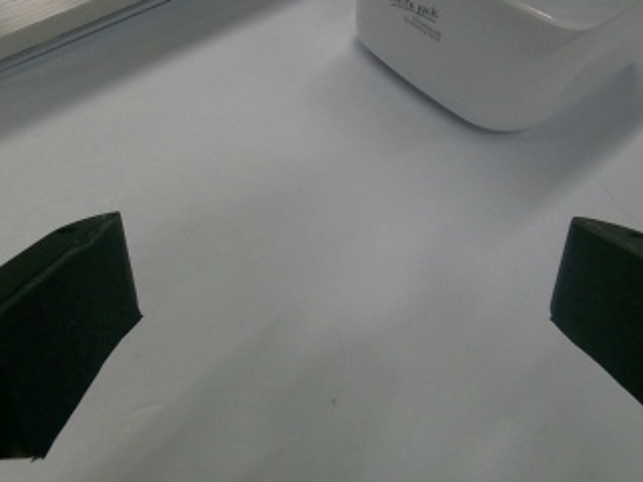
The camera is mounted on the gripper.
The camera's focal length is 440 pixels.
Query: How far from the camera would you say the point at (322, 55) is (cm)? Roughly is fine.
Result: 21 cm or so.
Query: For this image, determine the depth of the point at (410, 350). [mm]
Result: Approximately 130 mm.
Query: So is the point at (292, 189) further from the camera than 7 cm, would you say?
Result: yes
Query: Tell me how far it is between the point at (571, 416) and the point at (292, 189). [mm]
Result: They're about 113 mm apart.
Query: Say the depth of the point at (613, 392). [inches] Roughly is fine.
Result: 5 in from the camera.
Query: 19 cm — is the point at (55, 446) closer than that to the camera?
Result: yes
